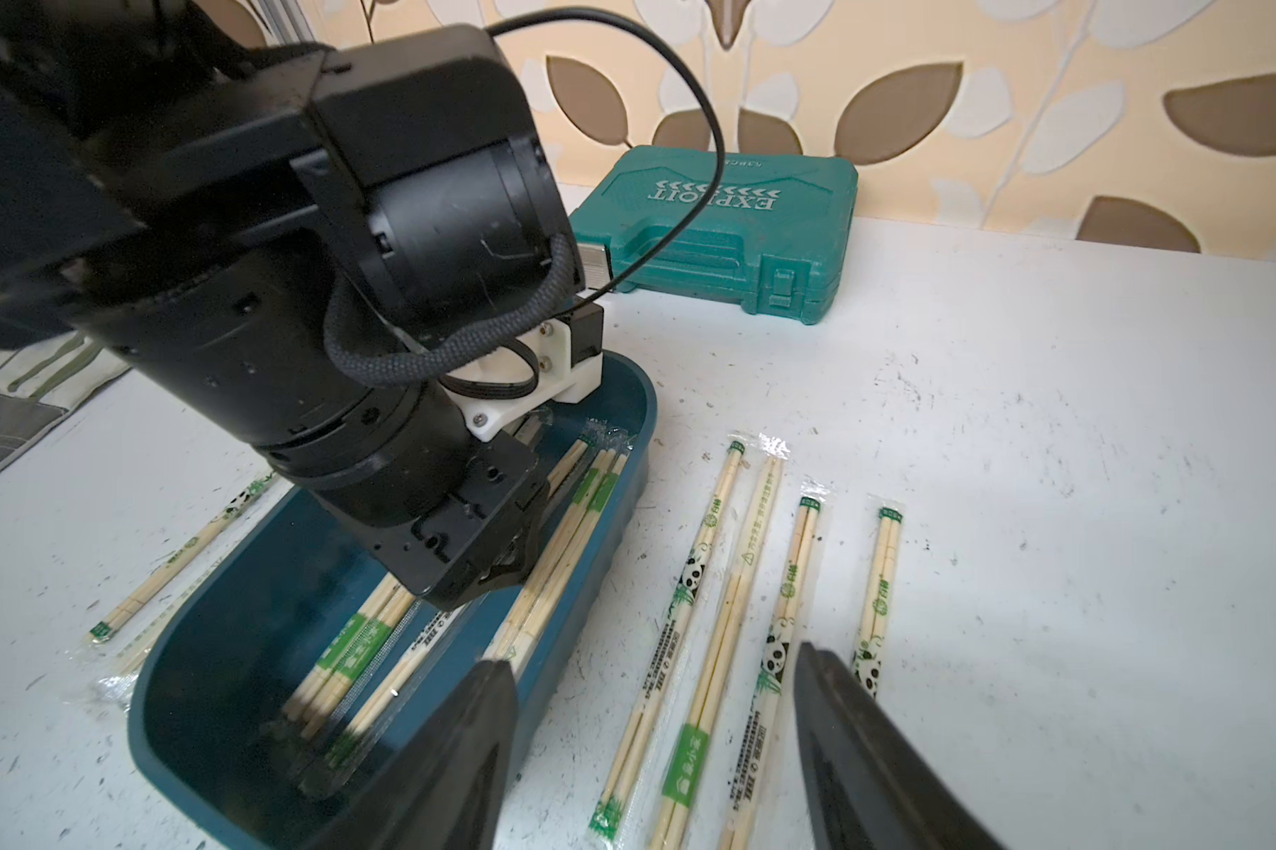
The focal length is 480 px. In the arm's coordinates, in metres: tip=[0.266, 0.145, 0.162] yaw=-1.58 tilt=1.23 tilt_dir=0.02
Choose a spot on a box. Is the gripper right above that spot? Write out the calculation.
Box: pixel (580, 588)
Spot straight below the gripper: (679, 806)
Offset right in the image ≈ -0.040 m
Offset up in the image ≈ 0.067 m
Image right, in the arm's axes = (cos(yaw), sin(yaw)) = (cos(-1.58), sin(-1.58)) = (-0.009, -1.000)
Image up, in the arm's axes = (-sin(yaw), cos(yaw)) = (1.000, -0.009)
Move = offset right * image right + offset up * image up = -0.040 * (-0.009, -1.000) + 0.067 * (1.000, -0.009) = (0.067, 0.039) m
New position = tip + move = (0.266, 0.145) + (0.067, 0.039) = (0.333, 0.184) m
Distance to move = sqrt(0.067^2 + 0.039^2) = 0.078 m
Lined up (within 0.02 m)? 0.078 >= 0.02, so no
